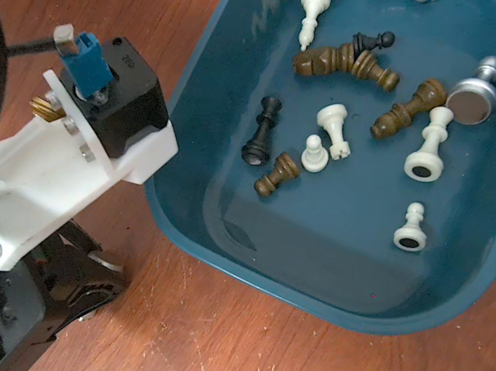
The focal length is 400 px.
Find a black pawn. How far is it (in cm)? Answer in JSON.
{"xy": [254, 154], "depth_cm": 24.7}
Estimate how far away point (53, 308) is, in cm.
17.3
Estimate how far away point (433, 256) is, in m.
0.216
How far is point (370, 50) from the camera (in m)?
0.253
